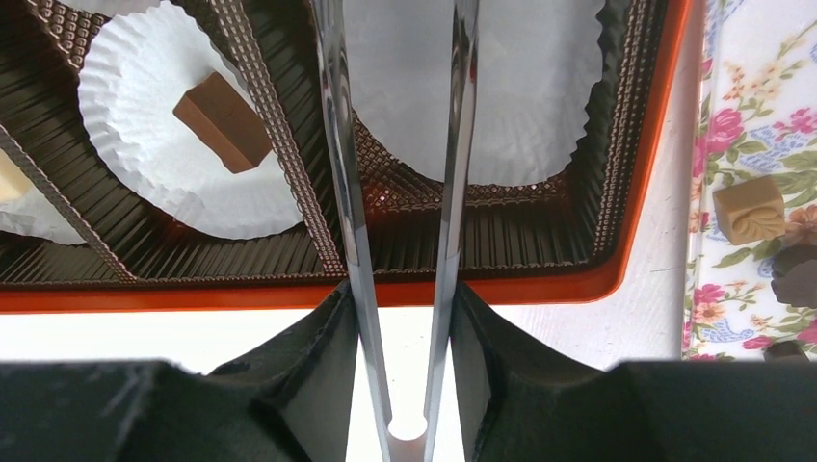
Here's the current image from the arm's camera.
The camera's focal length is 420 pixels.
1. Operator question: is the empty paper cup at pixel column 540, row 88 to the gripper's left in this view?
no
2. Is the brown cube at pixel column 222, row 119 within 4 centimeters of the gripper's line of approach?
no
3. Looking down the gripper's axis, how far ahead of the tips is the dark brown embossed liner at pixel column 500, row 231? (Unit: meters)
0.030 meters
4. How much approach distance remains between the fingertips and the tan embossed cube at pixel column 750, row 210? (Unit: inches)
1.2 inches
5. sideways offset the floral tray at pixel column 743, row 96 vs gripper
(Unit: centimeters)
right 12.2 centimeters
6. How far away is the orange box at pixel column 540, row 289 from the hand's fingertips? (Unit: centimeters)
4.9 centimeters
